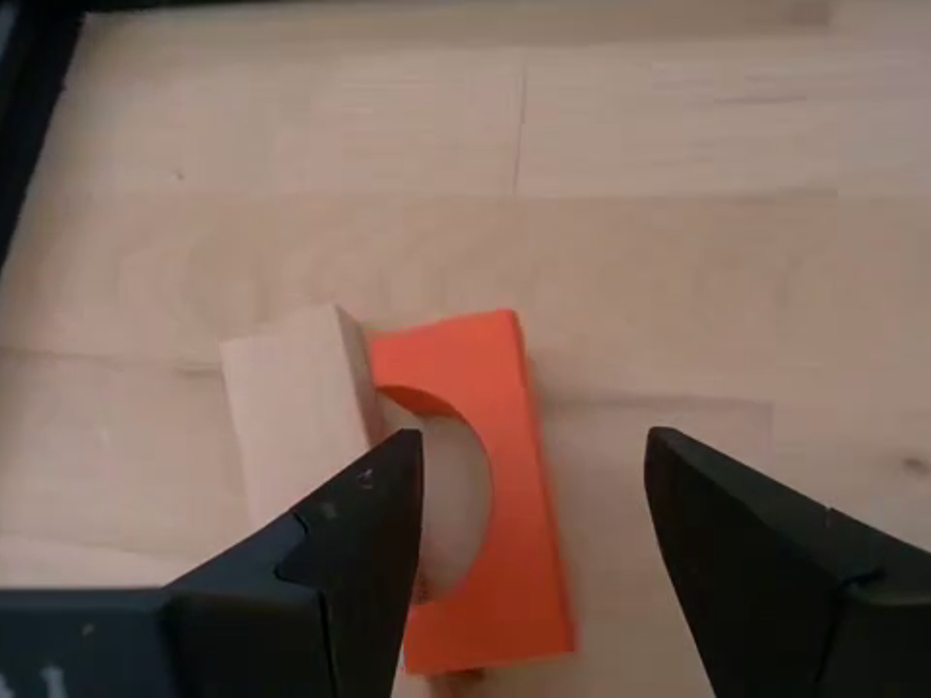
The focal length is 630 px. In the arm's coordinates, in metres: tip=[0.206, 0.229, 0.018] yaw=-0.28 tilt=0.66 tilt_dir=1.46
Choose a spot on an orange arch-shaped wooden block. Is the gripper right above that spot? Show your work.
Orange arch-shaped wooden block: pixel (520, 495)
Going straight down, the gripper lands at: (528, 464)
Gap right in the image ≈ -0.002 m
Gap up in the image ≈ -0.006 m
Image right, in the arm's axes = (cos(yaw), sin(yaw)) = (cos(-0.28), sin(-0.28)) = (0.961, -0.276)
Image up, in the arm's axes = (-sin(yaw), cos(yaw)) = (0.276, 0.961)
Move = gap right * image right + gap up * image up = -0.002 * (0.961, -0.276) + (-0.006) * (0.276, 0.961) = (-0.004, -0.005) m
Goal = tip + move = (0.206, 0.229) + (-0.004, -0.005) = (0.202, 0.224) m
Distance to move = sqrt((-0.004)^2 + (-0.005)^2) = 0.006 m
Lined up (within 0.02 m)? 0.006 < 0.02, so yes
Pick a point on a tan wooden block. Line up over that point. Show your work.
Tan wooden block: pixel (295, 412)
Going straight down, the gripper lands at: (528, 464)
Gap right in the image ≈ -0.049 m
Gap up in the image ≈ 0.013 m
Image right, in the arm's axes = (cos(yaw), sin(yaw)) = (cos(-0.28), sin(-0.28)) = (0.961, -0.276)
Image up, in the arm's axes = (-sin(yaw), cos(yaw)) = (0.276, 0.961)
Move = gap right * image right + gap up * image up = -0.049 * (0.961, -0.276) + 0.013 * (0.276, 0.961) = (-0.044, 0.026) m
Goal = tip + move = (0.206, 0.229) + (-0.044, 0.026) = (0.162, 0.255) m
Distance to move = sqrt((-0.044)^2 + 0.026^2) = 0.051 m
Lined up already (within 0.02 m)? 0.051 >= 0.02, so no
